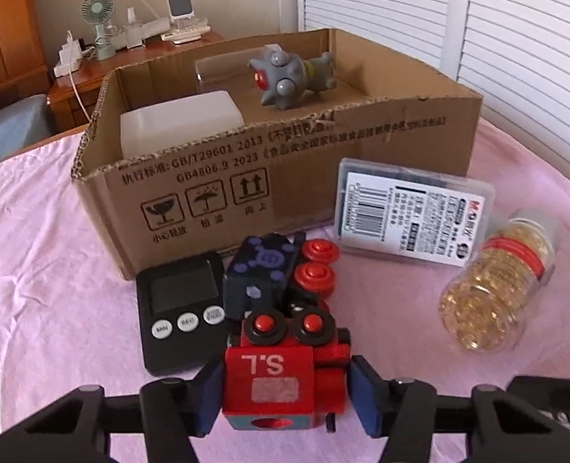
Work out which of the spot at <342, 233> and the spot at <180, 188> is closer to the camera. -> spot at <180, 188>
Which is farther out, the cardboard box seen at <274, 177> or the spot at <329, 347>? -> cardboard box seen at <274, 177>
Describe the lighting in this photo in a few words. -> Soft, fairly even indoor light.
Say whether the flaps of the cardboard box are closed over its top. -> No, it's open.
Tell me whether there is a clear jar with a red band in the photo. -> Yes, a clear jar with a red band is lying on the right side.
